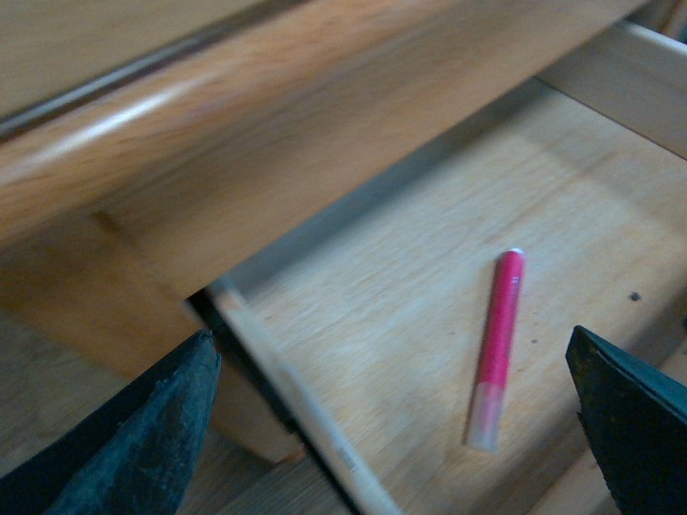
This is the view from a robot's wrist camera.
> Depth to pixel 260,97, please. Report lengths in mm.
Somewhere near 108 mm.
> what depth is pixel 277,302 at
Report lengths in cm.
Close to 28.8 cm.
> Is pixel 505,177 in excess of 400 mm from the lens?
No
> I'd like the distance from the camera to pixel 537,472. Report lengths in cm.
Close to 22.7 cm.
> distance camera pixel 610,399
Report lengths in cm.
8.5 cm from the camera.
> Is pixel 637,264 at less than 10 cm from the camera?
No
